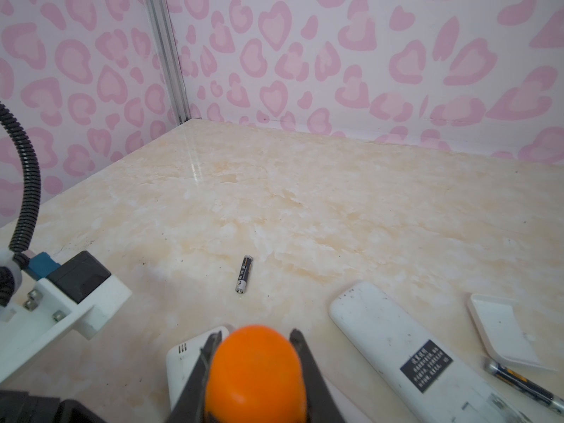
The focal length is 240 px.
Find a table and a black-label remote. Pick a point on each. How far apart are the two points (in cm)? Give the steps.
Table: pixel (318, 201), depth ≈ 35.1 cm
Black-label remote: pixel (410, 351), depth ≈ 17.9 cm
Difference in the image plane ≈ 11.5 cm
Depth difference = 35.1 - 17.9 = 17.2 cm
Total distance = √(difference in the image plane² + depth difference²) = √(11.5² + 17.2²) = 20.7 cm
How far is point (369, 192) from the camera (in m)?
0.356
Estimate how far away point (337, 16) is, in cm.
43.5
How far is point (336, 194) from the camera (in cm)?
35.9
